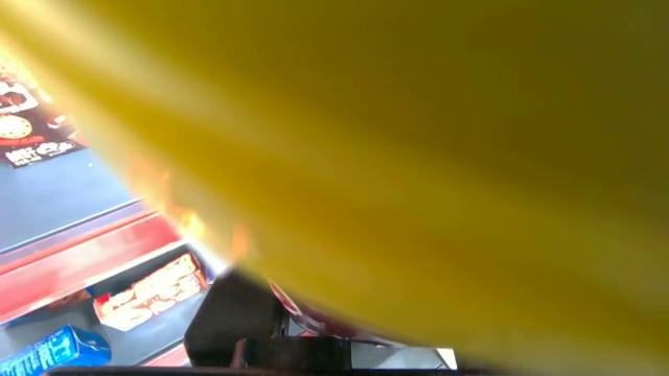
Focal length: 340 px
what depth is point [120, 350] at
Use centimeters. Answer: 48.5 centimeters
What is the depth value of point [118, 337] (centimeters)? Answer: 48.8 centimeters
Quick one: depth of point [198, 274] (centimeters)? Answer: 52.1 centimeters
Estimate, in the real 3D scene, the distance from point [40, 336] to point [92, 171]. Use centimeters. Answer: 34.4 centimeters
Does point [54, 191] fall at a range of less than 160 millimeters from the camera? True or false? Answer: false
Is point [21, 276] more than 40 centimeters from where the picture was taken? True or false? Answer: false
